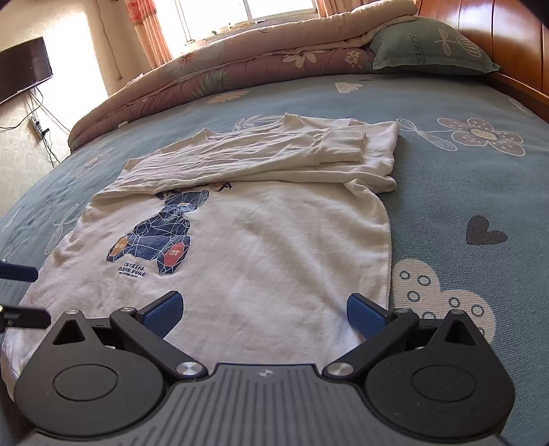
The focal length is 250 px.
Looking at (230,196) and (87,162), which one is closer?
(230,196)

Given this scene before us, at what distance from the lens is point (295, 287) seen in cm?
16.0

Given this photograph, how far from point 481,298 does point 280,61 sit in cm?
90.3

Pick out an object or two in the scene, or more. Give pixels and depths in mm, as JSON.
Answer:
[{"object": "blue floral bedsheet", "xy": [463, 192], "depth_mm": 183}]

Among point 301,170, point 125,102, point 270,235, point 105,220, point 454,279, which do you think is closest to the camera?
point 454,279

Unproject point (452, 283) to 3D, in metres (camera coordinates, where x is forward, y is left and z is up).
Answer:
(0.131, -0.121, -0.031)

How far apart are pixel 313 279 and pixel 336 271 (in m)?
0.016

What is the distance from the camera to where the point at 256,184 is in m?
0.260

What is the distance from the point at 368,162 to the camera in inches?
8.79

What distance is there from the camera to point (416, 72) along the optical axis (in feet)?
1.846

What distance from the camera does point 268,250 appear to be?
0.190m

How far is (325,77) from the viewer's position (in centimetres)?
68.9

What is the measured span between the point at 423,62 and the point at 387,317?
0.785m

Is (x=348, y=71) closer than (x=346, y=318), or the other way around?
(x=346, y=318)

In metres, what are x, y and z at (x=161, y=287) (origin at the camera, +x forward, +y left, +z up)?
(0.187, 0.081, -0.041)

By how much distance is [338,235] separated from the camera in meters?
0.184

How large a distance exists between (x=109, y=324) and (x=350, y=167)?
0.221m

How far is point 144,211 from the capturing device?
0.287 meters
